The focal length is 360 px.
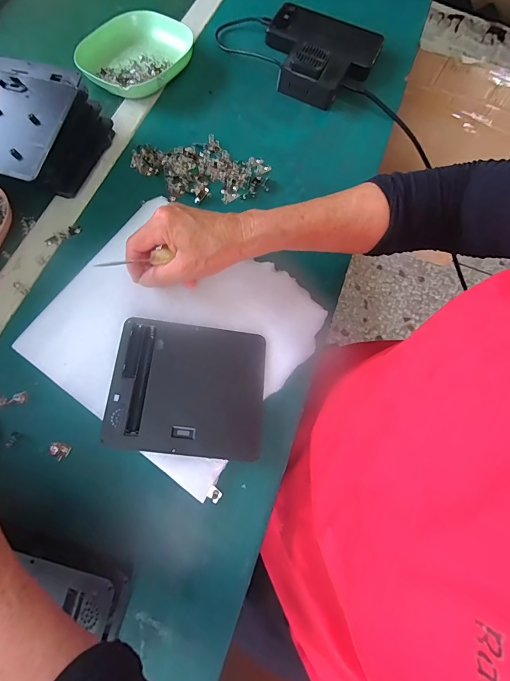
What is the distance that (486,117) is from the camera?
0.741 metres

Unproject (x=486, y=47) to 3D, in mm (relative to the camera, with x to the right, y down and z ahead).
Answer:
(635, -811, 940)

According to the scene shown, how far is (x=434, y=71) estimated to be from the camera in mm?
693

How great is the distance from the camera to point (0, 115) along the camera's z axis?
315 millimetres

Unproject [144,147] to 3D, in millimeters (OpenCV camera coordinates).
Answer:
(-135, -236, 402)

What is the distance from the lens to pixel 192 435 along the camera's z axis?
324mm

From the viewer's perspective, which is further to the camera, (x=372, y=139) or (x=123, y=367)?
(x=372, y=139)

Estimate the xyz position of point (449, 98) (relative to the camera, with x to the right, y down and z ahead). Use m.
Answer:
(0.411, -0.516, 0.732)

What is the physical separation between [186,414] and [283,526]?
5.64 inches

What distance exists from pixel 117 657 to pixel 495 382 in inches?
9.89

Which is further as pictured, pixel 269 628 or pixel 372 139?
pixel 372 139

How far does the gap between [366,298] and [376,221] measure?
91.4 cm

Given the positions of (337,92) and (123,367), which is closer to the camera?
(123,367)

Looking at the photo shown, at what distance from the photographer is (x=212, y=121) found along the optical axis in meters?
0.425

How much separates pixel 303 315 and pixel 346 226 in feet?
0.324

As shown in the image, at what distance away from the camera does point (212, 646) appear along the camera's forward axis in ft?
1.020

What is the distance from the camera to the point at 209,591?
1.050 ft

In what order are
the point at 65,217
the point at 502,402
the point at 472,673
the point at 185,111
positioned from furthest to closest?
1. the point at 185,111
2. the point at 65,217
3. the point at 502,402
4. the point at 472,673

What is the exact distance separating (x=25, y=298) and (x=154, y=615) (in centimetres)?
30.2

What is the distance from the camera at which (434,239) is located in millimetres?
338

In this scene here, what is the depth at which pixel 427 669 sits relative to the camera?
205 mm

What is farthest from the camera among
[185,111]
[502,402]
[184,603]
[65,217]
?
[185,111]

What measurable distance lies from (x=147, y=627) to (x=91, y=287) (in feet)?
0.931
